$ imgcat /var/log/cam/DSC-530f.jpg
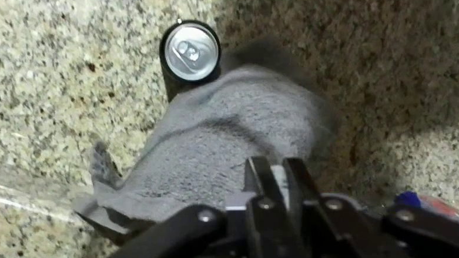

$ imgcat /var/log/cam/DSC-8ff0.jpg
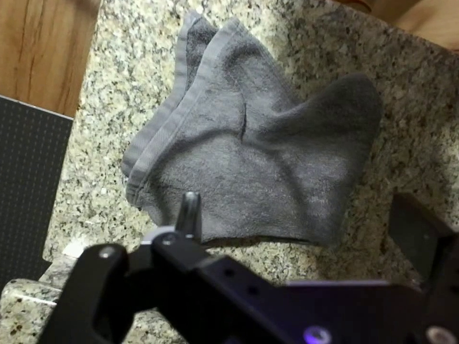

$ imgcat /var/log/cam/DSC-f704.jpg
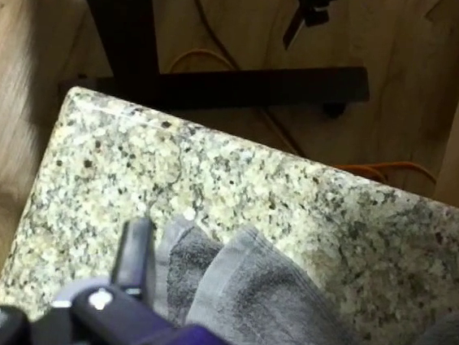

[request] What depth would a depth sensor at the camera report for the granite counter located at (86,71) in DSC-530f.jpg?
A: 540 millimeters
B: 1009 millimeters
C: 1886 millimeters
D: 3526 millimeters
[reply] A
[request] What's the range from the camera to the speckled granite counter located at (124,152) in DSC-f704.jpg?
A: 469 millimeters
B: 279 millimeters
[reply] A
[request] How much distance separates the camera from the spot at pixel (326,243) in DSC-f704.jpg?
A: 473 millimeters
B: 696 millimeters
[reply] A
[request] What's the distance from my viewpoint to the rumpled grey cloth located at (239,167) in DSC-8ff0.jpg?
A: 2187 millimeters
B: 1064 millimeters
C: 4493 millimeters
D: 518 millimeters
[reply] D
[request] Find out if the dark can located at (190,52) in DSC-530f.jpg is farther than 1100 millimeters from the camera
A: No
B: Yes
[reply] A
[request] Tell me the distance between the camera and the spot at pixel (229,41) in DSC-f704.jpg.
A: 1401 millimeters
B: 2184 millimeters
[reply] A
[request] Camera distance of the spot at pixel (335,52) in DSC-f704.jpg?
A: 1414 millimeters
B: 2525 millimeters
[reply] A
